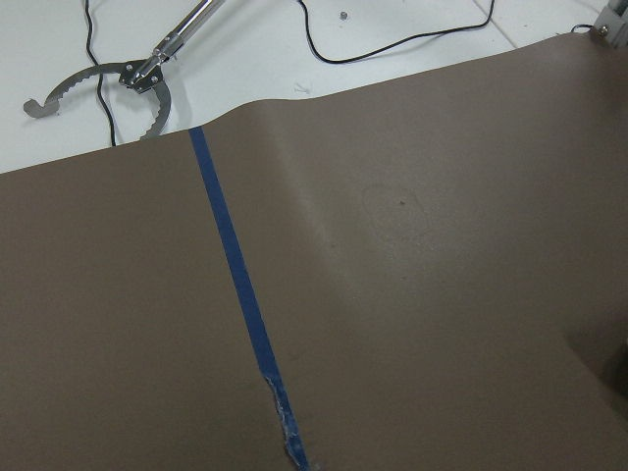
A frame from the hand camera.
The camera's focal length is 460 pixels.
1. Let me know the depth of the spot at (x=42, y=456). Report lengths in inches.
about 9.3 in
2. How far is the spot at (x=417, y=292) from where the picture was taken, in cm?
about 28.5 cm
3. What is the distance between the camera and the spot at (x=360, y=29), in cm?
about 58.2 cm
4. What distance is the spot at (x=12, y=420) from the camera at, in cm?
about 24.4 cm
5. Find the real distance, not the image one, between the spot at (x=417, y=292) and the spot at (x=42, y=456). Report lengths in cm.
about 22.6 cm
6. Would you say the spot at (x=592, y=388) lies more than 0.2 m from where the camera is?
yes
